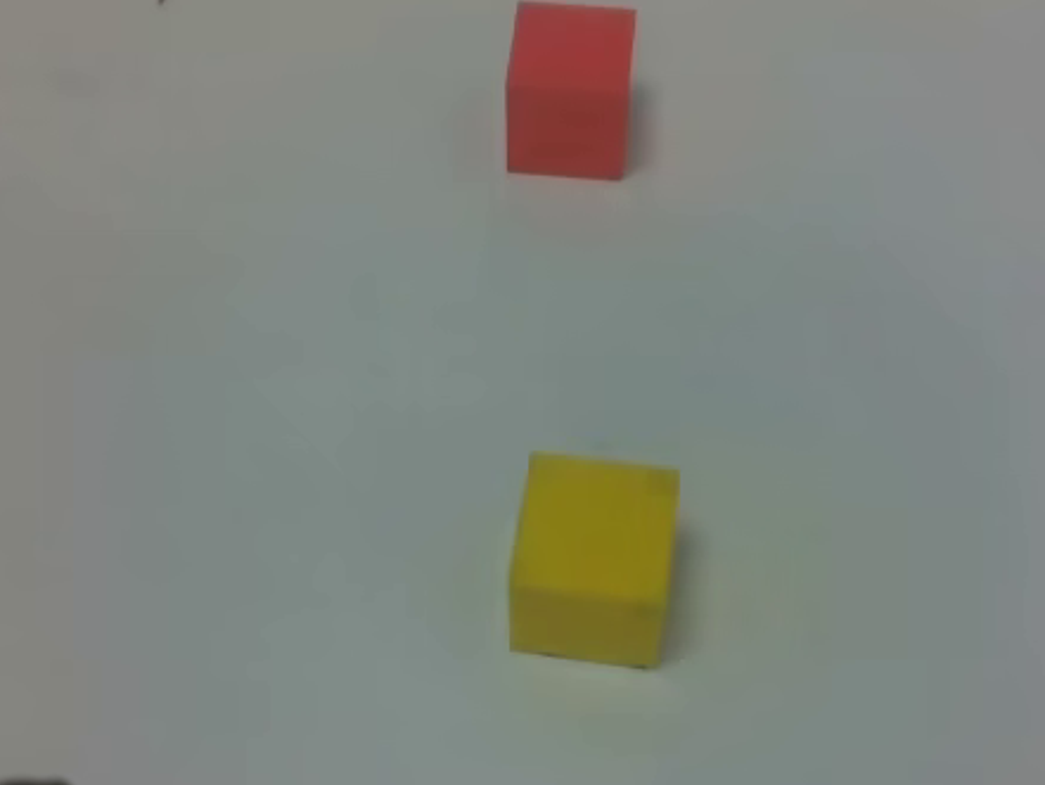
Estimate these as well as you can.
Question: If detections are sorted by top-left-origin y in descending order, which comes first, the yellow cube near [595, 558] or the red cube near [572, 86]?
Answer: the yellow cube

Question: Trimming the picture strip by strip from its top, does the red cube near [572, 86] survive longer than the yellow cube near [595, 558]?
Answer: no

